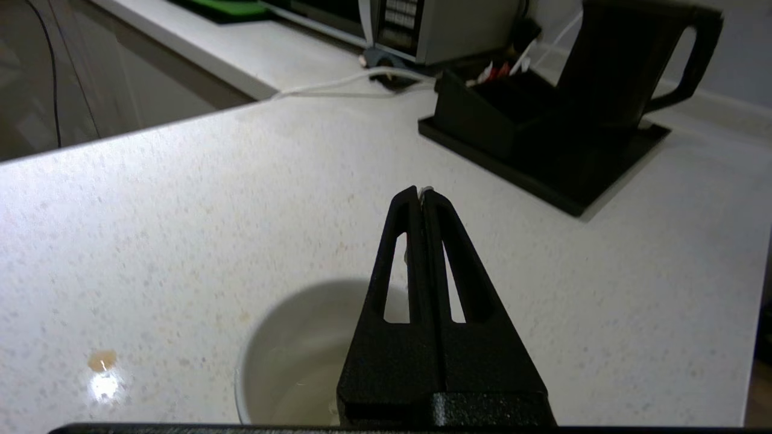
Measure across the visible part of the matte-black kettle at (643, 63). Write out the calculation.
Actual size ≈ 18.0 cm
Endpoints: (575, 42), (699, 80)
Size in pixels = √((699 - 575)² + (80 - 42)²) = 130 px
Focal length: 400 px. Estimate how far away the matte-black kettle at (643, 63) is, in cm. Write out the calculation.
Distance from the camera = focal length · actual size / size in pixels = 400 · 18.0 / 130 = 55.4 cm
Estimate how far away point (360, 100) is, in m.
0.608
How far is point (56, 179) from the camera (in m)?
0.370
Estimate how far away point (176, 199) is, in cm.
37.1
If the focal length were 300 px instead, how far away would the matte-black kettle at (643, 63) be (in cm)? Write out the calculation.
Distance from the camera = focal length · actual size / size in pixels = 300 · 18.0 / 130 = 41.5 cm
